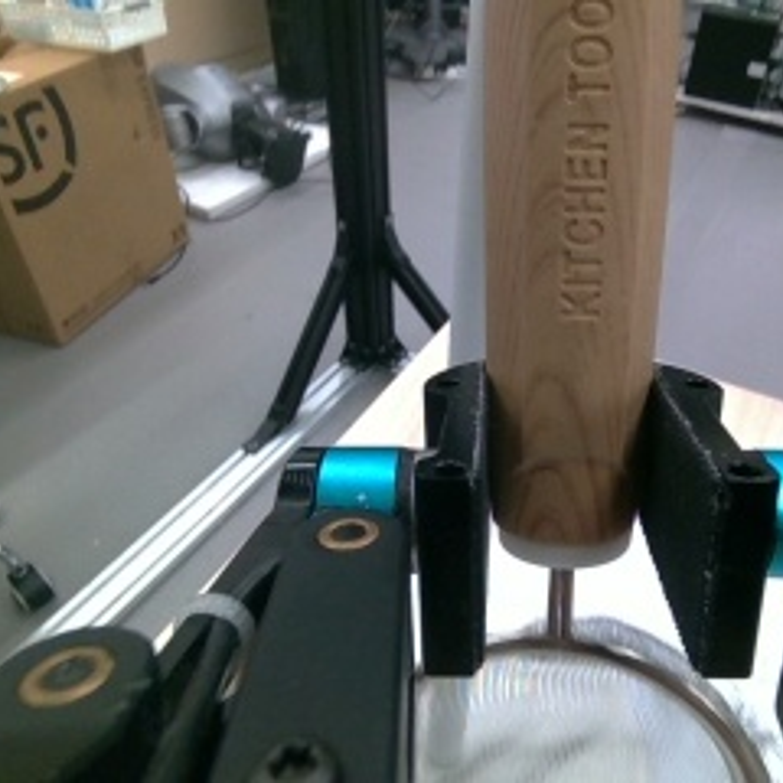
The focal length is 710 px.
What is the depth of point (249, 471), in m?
1.32
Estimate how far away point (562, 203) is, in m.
0.09
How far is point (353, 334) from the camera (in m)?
1.52
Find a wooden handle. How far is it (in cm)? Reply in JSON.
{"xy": [579, 53], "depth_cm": 8.1}
